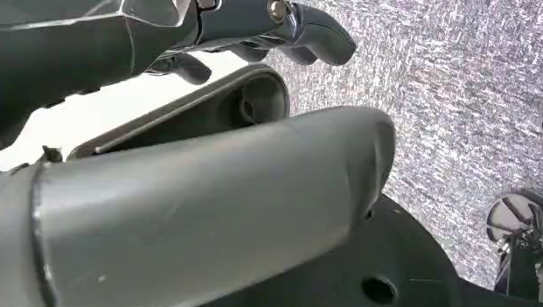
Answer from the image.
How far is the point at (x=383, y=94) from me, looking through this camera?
69.7 cm
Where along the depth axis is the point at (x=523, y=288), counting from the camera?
40.4 cm
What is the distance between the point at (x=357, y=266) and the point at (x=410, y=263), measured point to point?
1.7 cm
